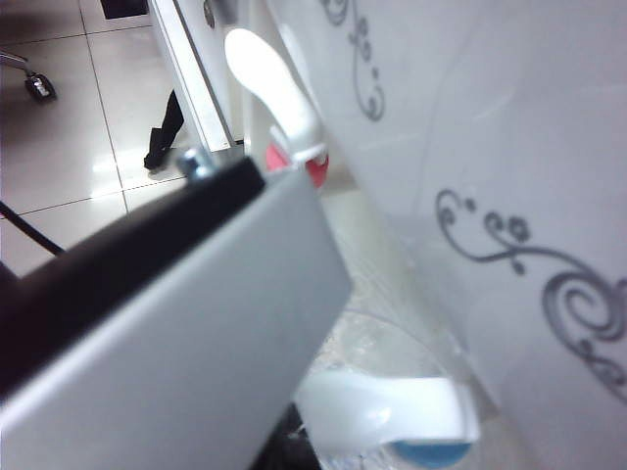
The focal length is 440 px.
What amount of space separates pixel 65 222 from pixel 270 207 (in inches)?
44.44

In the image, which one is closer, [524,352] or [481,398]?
[524,352]

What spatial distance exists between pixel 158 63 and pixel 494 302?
1459 millimetres

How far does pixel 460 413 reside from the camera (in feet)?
0.36

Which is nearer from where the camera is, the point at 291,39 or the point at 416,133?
the point at 416,133

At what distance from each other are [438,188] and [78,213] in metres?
1.12

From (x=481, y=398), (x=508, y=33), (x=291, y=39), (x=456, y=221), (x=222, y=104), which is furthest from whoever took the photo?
(x=222, y=104)

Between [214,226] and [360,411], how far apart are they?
68 millimetres

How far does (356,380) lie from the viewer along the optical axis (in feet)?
0.34

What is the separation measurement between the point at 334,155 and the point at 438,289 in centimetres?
9.0

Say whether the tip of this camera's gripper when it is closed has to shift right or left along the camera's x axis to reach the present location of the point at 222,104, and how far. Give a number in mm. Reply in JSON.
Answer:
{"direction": "left", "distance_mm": 89}

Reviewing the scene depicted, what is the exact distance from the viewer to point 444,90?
0.08 m

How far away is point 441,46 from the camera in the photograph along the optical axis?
0.261ft

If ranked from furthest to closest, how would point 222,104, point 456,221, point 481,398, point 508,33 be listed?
point 222,104 → point 481,398 → point 456,221 → point 508,33

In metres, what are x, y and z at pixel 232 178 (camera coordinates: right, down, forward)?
(-0.011, -0.007, 0.058)

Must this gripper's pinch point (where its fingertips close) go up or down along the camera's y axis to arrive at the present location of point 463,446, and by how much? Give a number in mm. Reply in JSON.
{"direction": "down", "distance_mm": 22}

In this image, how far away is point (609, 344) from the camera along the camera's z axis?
65 millimetres

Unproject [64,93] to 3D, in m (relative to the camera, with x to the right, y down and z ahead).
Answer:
(-0.704, -0.387, 1.236)

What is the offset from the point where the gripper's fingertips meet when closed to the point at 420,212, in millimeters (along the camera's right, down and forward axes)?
(32, -42, 4)

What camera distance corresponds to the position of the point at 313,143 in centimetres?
16.1

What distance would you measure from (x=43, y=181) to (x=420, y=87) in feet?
3.96

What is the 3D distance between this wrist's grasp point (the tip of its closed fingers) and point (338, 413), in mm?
15

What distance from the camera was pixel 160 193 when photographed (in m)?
1.10

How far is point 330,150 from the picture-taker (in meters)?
0.17

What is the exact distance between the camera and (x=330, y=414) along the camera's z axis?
10.1cm

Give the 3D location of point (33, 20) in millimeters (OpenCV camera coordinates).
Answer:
(-887, -664, 1380)

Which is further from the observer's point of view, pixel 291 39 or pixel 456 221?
pixel 291 39
